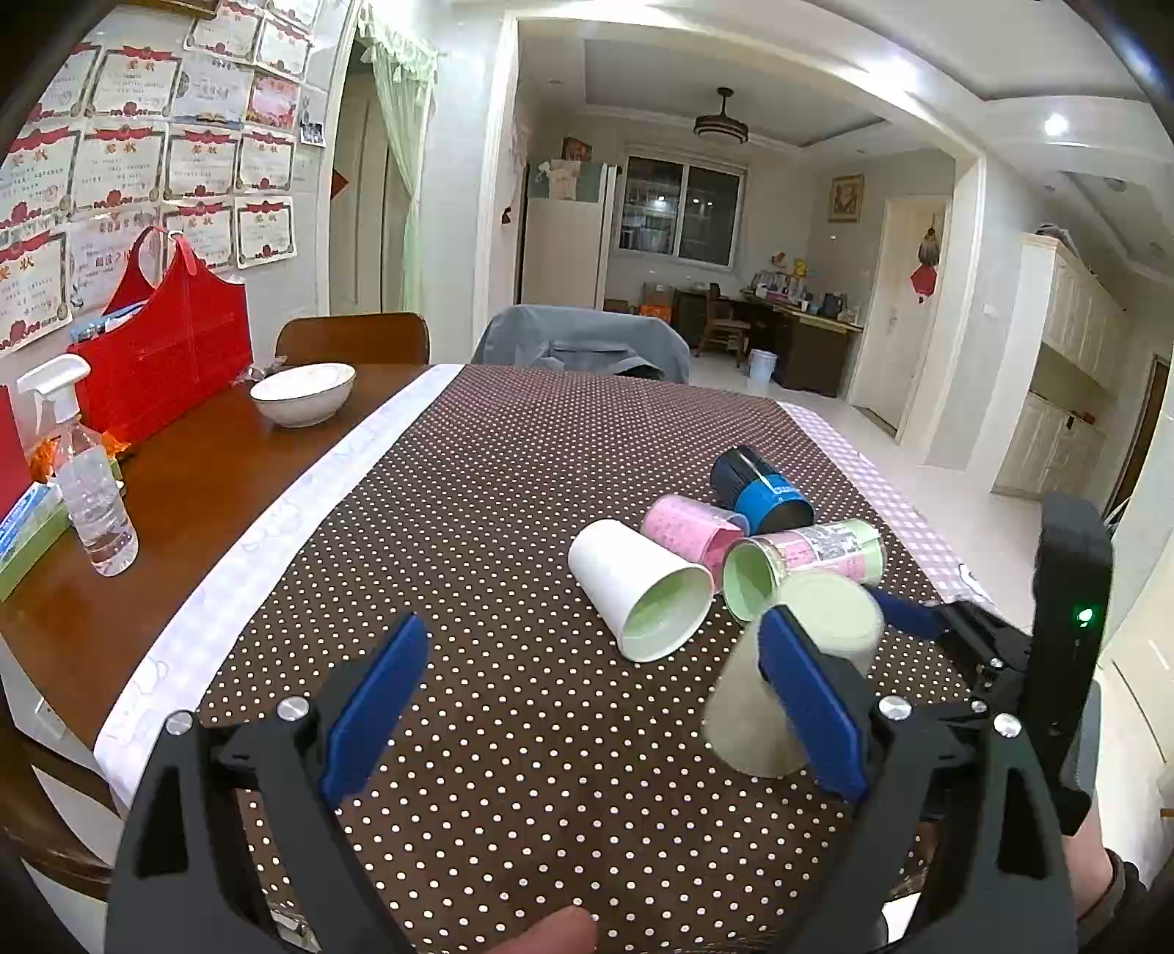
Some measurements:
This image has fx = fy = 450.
- wondering how long the white paper cup at (670, 601) is
- 10.0 cm
- How far should the jaws open to grab the white paper cup at (670, 601)?
- 6.1 cm
- Which is more close to camera, the white paper cup at (670, 601) or the grey garment at (544, 336)?
- the white paper cup
